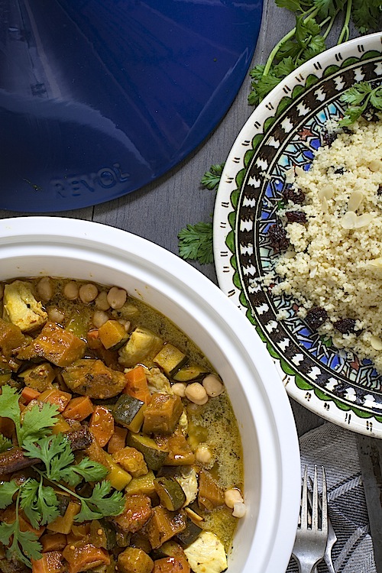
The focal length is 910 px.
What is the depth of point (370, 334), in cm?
63.2
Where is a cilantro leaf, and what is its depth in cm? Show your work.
Pixel: (101, 503)
Endpoints: (74, 519), (121, 493)
Size in pixels = sqrt((121 - 74)^2 + (519 - 493)^2) = 54 px
Physical size: about 3.3 cm
Distance = focal length * physical size / size in pixels = 910 * 3.3 / 54 = 55.6 cm
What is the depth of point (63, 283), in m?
0.62
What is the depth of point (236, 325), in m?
0.56
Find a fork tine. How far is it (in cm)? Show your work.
Pixel: (324, 503)
Endpoints: (322, 466), (325, 531)
Size in pixels = sqrt((325 - 322)^2 + (531 - 466)^2) = 65 px
Physical size: about 4.6 cm
Distance = focal length * physical size / size in pixels = 910 * 4.6 / 65 = 64.4 cm
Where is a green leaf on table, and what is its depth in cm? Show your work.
Pixel: (196, 243)
Endpoints: (194, 224), (201, 263)
Size in pixels = sqrt((201 - 194)^2 + (263 - 224)^2) = 40 px
Physical size: about 2.9 cm
Distance = focal length * physical size / size in pixels = 910 * 2.9 / 40 = 66.0 cm
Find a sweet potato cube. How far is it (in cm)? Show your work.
Pixel: (54, 346)
Endpoints: (18, 352), (85, 345)
Size in pixels = sqrt((85 - 18)^2 + (352 - 345)^2) = 67 px
Physical size: about 4.4 cm
Distance = focal length * physical size / size in pixels = 910 * 4.4 / 67 = 59.8 cm
